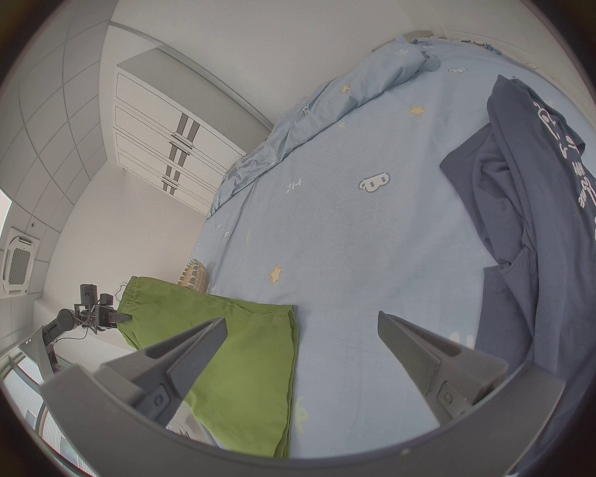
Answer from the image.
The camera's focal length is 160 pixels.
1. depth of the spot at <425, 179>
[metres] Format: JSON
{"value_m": 0.181}
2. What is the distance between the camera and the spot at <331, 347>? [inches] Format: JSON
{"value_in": 6.8}
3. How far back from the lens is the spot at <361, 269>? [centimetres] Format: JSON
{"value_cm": 19.7}
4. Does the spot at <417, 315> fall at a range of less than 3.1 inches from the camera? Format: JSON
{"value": false}
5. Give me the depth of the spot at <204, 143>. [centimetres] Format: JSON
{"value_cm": 120.1}
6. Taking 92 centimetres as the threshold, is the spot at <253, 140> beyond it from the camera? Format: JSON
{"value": true}
